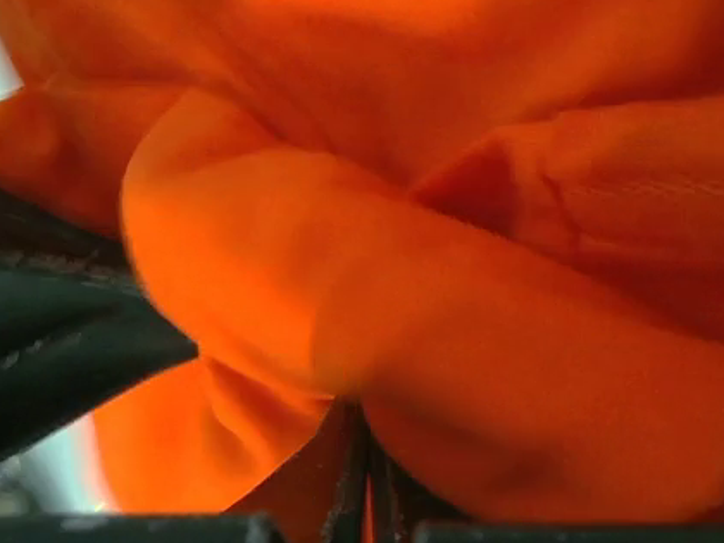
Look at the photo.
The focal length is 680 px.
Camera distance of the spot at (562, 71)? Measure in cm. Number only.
10.4
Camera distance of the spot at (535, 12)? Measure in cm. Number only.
10.3
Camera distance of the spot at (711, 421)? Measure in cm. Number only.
8.7
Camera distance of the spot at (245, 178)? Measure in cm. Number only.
12.6
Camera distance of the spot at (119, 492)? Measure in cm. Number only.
21.7
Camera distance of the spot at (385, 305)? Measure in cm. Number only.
10.8
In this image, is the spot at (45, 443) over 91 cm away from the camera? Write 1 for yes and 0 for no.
0
